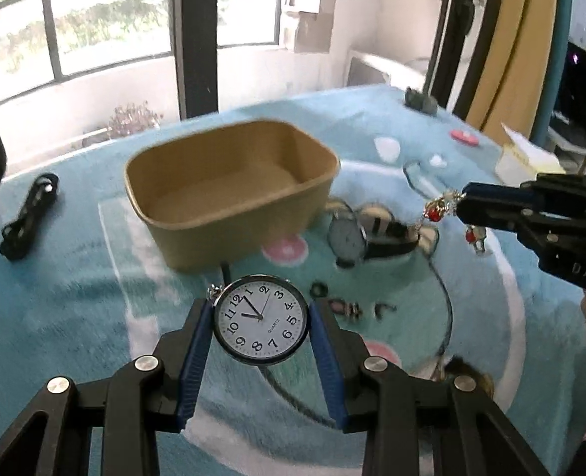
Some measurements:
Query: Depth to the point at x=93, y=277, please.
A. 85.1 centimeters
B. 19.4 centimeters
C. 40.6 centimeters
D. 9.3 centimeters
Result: B
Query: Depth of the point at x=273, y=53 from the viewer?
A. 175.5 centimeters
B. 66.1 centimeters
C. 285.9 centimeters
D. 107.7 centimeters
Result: A
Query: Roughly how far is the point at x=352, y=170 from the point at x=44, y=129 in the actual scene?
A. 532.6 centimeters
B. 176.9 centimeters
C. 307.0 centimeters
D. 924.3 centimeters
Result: B
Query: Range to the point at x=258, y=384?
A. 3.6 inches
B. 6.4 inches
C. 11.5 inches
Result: B
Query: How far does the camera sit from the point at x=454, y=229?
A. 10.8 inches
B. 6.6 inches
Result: A
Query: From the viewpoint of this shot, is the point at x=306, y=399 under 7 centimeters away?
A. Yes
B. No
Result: B
